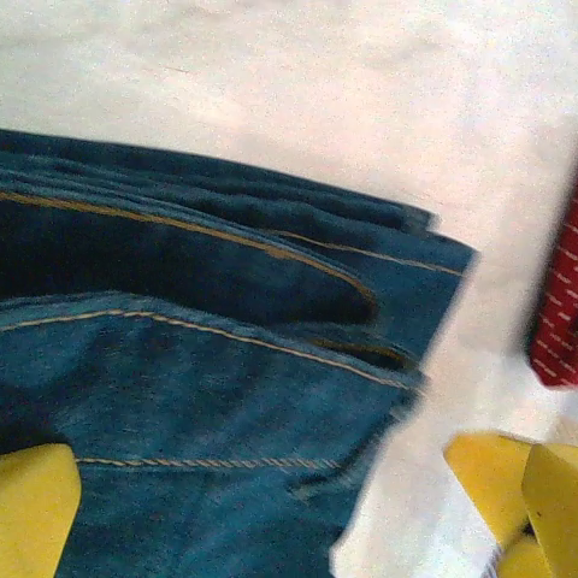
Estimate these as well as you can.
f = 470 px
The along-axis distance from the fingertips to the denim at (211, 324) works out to 1.1 in.
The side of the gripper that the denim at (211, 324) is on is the left.
